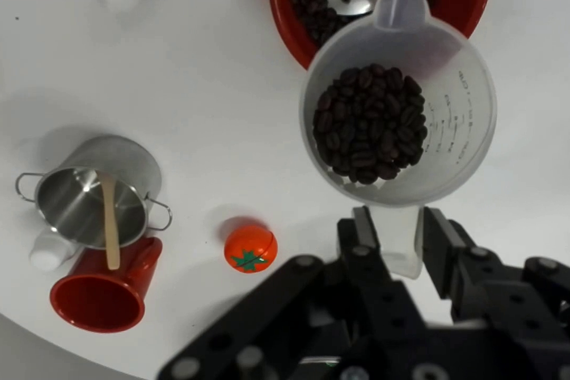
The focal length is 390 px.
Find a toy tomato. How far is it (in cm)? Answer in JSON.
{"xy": [250, 248], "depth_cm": 43.7}
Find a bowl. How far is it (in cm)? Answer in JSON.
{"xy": [290, 35], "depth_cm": 28.6}
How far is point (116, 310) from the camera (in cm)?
44.1
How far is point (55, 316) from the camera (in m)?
0.52
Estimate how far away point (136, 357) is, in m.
0.58
